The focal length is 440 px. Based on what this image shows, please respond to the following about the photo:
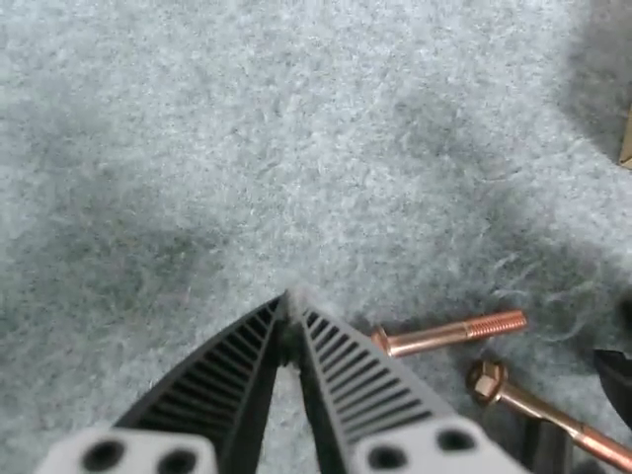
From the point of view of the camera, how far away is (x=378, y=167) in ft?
0.730

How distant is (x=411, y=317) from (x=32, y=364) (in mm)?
166

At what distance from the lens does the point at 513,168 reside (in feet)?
0.736

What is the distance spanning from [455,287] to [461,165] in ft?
0.206

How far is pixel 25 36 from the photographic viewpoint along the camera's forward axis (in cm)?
24.4

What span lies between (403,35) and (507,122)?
0.246 ft

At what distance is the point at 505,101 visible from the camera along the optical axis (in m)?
0.236

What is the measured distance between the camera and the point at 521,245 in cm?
21.2

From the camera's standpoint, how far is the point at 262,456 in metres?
0.184

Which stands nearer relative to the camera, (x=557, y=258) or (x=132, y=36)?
(x=557, y=258)

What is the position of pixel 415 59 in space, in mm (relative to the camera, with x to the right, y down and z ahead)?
(54, -96, 243)

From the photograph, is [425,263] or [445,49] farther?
[445,49]

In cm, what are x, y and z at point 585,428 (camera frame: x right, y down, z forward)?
(10.9, 7.8, 18.1)

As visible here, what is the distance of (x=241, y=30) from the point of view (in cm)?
24.7

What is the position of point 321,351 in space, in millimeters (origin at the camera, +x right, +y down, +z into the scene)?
(1, 27, 104)

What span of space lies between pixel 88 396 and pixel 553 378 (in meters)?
0.199

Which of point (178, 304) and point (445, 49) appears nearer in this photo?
point (178, 304)

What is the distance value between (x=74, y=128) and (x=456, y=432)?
0.228 metres

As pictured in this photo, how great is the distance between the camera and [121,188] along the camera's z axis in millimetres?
217

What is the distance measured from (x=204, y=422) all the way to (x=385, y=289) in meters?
0.134

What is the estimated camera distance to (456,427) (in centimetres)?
7.4
